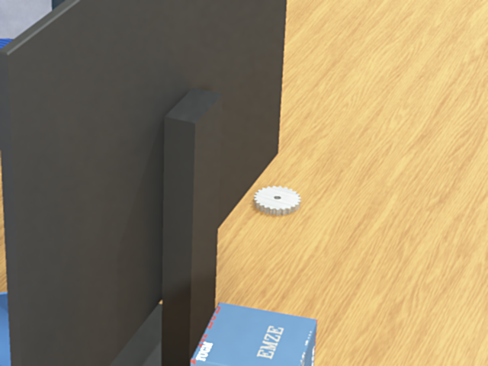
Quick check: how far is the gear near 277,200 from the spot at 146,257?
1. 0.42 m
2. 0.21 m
1
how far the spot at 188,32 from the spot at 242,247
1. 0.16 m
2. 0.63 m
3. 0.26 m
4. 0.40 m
4
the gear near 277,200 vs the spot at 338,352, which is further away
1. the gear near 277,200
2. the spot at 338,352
1
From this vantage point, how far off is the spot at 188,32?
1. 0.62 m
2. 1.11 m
2
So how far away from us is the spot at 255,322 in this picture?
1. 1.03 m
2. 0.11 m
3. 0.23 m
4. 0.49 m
1
